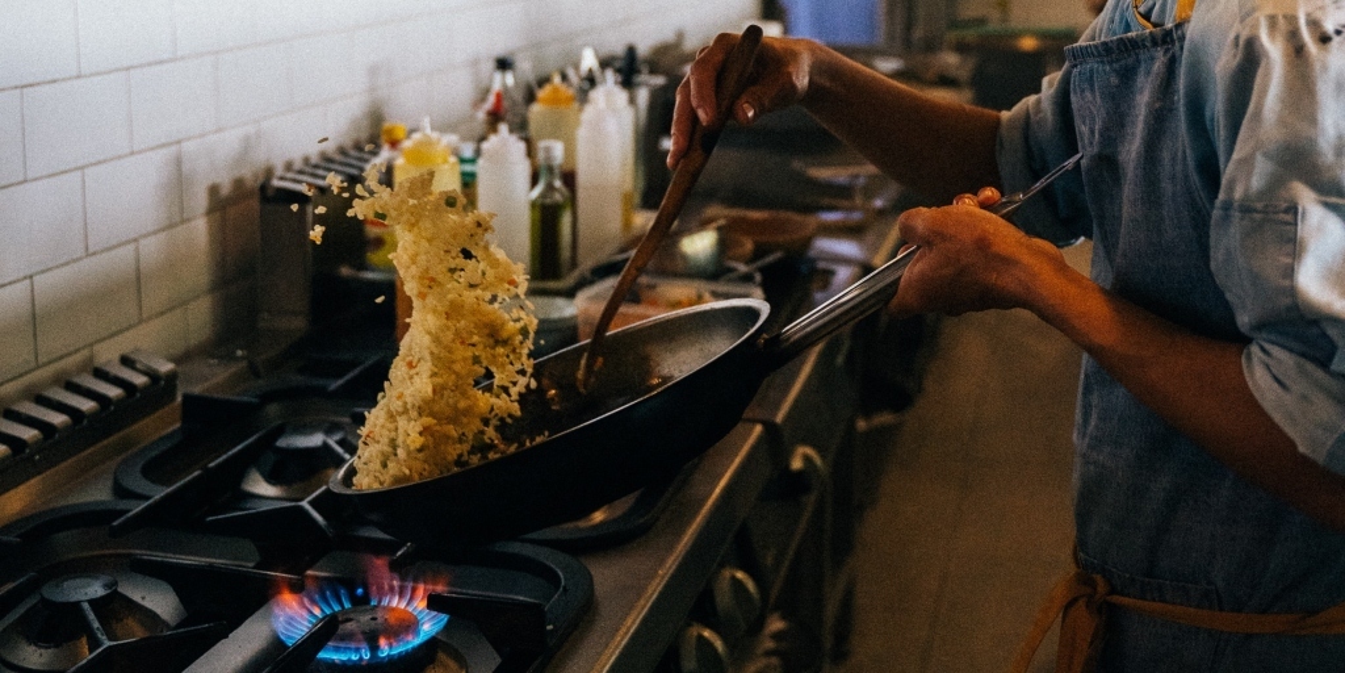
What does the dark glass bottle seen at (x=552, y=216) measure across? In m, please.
Approx. 0.047 m
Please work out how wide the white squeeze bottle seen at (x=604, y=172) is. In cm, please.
Approx. 7.4 cm
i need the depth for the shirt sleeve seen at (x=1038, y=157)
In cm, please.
Approx. 187.0 cm
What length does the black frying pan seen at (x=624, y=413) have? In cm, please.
Approx. 61.0 cm
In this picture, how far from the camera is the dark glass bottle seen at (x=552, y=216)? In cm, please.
Approx. 239.3 cm
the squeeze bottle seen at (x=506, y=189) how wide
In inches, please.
Approx. 2.4 in
